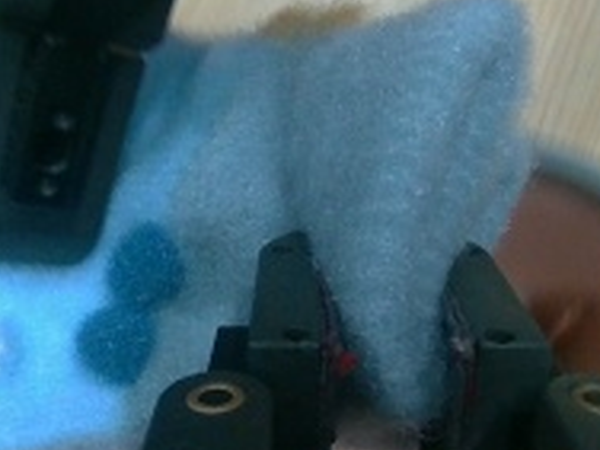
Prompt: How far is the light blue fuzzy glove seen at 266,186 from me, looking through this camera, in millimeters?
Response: Around 101mm.

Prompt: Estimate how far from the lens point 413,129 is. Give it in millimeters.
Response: That's 89mm.

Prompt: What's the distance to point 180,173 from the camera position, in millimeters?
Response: It's roughly 109mm from the lens.

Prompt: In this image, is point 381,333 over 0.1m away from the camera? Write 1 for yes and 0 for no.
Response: 0

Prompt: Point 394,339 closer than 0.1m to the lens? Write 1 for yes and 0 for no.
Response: 1

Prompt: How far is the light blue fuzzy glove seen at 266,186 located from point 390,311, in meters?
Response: About 0.028m, straight-line.

